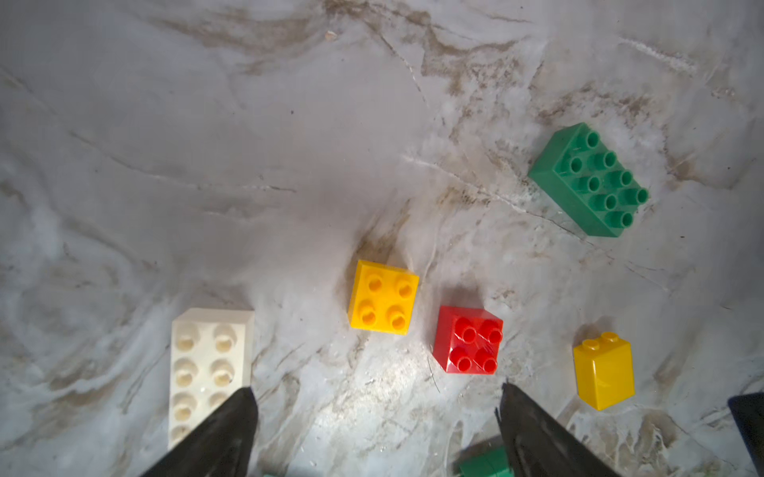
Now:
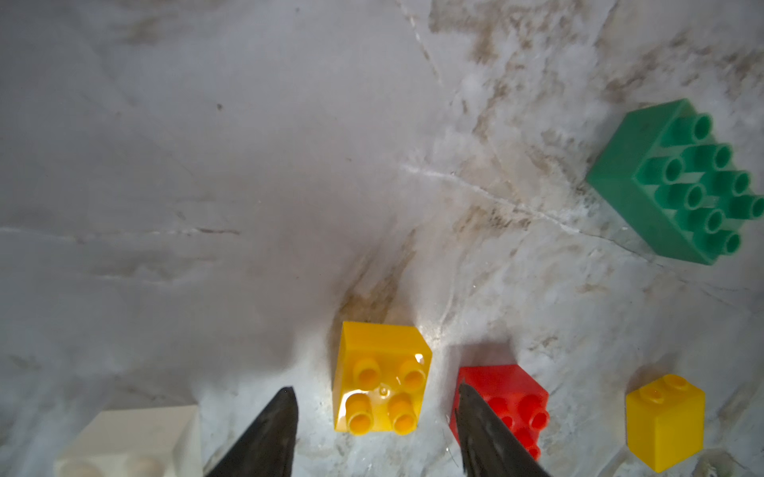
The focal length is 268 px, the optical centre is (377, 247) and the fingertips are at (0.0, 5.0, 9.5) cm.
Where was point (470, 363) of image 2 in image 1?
[448, 304]
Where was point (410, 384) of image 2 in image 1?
[404, 296]
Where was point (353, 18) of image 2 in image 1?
[375, 66]
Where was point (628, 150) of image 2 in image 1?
[551, 153]
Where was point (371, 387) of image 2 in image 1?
[377, 294]
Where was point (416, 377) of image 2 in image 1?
[408, 290]
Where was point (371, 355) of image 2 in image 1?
[377, 272]
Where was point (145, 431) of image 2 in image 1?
[222, 319]
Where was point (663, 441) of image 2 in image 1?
[601, 382]
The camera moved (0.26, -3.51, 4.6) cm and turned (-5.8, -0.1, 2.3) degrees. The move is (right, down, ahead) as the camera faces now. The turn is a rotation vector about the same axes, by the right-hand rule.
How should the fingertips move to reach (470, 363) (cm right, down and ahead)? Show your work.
In image 1: (448, 304)
Lens distortion: small
With the camera's turn undone = (448, 304) rotated by (5.8, 0.1, -2.3) degrees = (449, 273)
Shift in y = 273 − 363 = -90 px
Pixels from centre = 273 − 247 = 26 px
Depth = (focal length × move down − pixels from centre × move ahead) ÷ shift = (268 × (-3.51) − 26 × 4.6) ÷ (-90) = (-940.68 − 119.6) ÷ (-90) = -1060.28 ÷ (-90) = 11.8 cm
Right of the camera ≈ 4.1 cm
Down from the camera ≈ 4.8 cm
From the fingertips = (right, down, depth) − fingertips = (4.1, 4.8, 11.8) − (0.0, 5.0, 9.5) = (4.1, -0.2, 2.3) cm
If I closed now, would that point be between the fingertips? no
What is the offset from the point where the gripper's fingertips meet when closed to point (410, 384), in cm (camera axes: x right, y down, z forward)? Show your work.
In image 1: (404, 296)
Lens distortion: small
With the camera's turn undone = (404, 296) rotated by (5.8, 0.1, -2.3) degrees = (405, 267)
Shift in y = 267 − 384 = -117 px
Pixels from centre = 267 − 247 = 20 px
Depth = (focal length × move down − pixels from centre × move ahead) ÷ shift = (268 × (-3.51) − 20 × 4.6) ÷ (-117) = (-940.68 − 92) ÷ (-117) = -1032.68 ÷ (-117) = 8.8 cm
Right of the camera ≈ 1.1 cm
Down from the camera ≈ 4.2 cm
From the fingertips = (right, down, depth) − fingertips = (1.1, 4.2, 8.8) − (0.0, 5.0, 9.5) = (1.1, -0.8, -0.7) cm
If I closed now, would that point be between the fingertips? maybe
